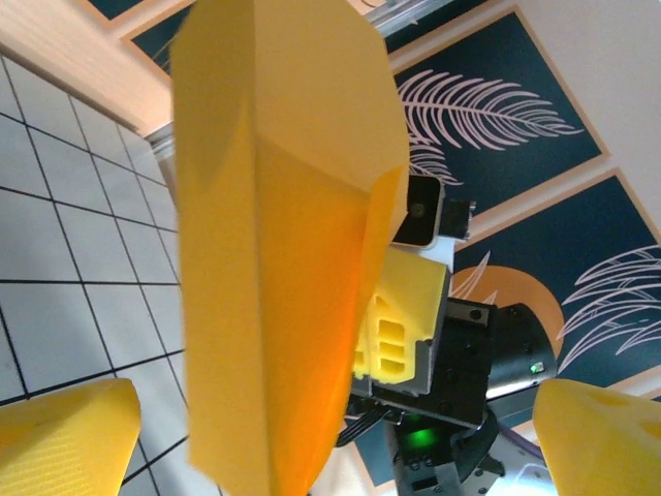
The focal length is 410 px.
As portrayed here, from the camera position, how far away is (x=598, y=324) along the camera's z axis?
0.66 m

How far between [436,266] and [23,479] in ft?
0.44

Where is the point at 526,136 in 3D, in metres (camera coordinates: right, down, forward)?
(0.343, -0.197, 0.704)

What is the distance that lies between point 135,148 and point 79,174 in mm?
208

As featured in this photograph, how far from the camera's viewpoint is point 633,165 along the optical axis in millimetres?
668

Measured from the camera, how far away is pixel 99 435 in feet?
0.26

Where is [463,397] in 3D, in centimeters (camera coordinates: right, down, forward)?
(6.3, 6.9, 19.1)

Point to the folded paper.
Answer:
(280,257)

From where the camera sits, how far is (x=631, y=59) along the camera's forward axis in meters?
0.67

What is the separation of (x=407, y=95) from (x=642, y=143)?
39.7cm

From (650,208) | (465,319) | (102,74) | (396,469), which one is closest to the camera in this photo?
(465,319)

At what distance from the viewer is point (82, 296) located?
42.5 centimetres

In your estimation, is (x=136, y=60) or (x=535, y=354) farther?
(x=136, y=60)

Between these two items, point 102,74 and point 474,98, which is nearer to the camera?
point 102,74

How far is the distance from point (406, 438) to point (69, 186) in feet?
1.53

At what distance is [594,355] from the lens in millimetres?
663

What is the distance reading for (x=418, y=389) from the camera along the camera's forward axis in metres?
0.17

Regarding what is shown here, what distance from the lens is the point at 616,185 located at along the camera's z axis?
2.204 ft
